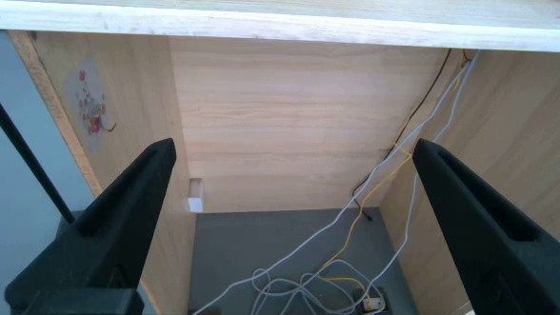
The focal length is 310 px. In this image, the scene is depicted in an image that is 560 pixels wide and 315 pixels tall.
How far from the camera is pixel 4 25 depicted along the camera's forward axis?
193 millimetres

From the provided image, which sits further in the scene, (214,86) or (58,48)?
(214,86)

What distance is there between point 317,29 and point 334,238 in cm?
101.2

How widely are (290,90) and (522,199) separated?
57.0cm

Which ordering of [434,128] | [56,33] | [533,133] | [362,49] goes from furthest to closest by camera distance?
[434,128]
[362,49]
[533,133]
[56,33]

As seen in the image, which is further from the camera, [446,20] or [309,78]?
[309,78]

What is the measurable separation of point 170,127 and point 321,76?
392 mm

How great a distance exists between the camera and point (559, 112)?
60.7cm

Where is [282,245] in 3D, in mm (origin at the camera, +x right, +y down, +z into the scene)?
(8, 306, 1100)

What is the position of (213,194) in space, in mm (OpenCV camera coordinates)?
(-226, 129, 1078)

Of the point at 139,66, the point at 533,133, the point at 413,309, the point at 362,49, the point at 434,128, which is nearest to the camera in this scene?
the point at 139,66

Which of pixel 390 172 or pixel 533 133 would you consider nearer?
pixel 533 133

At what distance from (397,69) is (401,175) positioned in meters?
0.403

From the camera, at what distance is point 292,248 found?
1.097 m

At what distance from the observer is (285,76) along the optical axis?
795 millimetres

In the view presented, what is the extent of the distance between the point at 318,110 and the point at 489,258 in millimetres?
816

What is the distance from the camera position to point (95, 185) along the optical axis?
0.330m

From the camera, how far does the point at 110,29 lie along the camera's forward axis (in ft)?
0.662

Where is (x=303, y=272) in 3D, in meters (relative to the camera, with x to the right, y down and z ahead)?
(0.077, 0.383, 1.048)

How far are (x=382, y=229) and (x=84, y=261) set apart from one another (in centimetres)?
121.1

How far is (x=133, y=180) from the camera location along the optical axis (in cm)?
10.4

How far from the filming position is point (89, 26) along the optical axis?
199mm

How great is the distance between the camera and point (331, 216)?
46.95 inches
